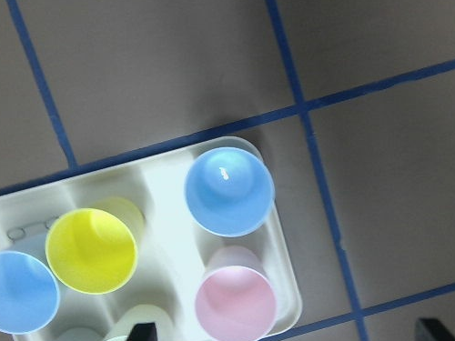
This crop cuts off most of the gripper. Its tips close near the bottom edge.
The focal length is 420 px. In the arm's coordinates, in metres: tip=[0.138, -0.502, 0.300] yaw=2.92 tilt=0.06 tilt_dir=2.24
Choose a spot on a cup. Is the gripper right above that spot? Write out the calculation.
Cup: pixel (235, 295)
Going straight down, the gripper lands at: (253, 204)
Offset right in the picture ≈ -0.020 m
Offset up in the picture ≈ -0.093 m
Picture right, in the arm's axes = (cos(yaw), sin(yaw)) = (cos(2.92), sin(2.92)) = (-0.976, 0.220)
Picture up, in the arm's axes = (-sin(yaw), cos(yaw)) = (-0.220, -0.976)
Move = offset right × picture right + offset up × picture up = -0.020 × (-0.976, 0.220) + (-0.093) × (-0.220, -0.976) = (0.040, 0.086) m
Target = tip + move = (0.138, -0.502) + (0.040, 0.086) = (0.178, -0.416) m
Length of the move = √(0.040² + 0.086²) = 0.095 m
Lined up (within 0.02 m)? 0.095 ≥ 0.02, so no
